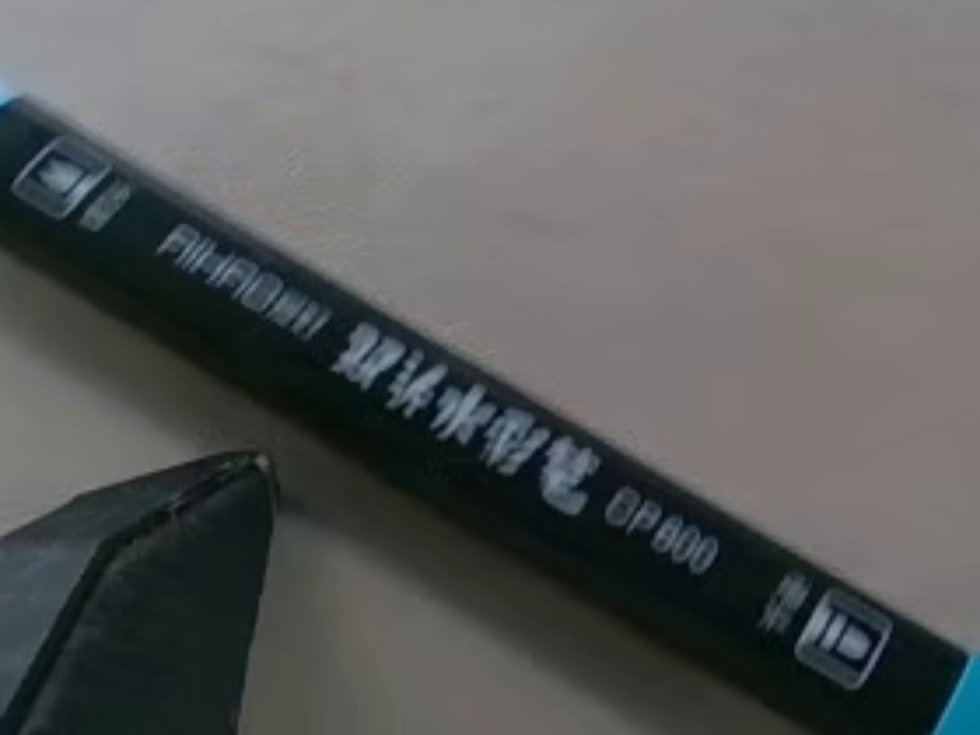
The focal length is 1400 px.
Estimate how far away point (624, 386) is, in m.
0.108
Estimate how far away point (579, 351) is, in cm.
10.9
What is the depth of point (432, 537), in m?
0.105
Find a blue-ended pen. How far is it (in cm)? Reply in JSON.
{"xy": [943, 722], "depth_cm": 9.3}
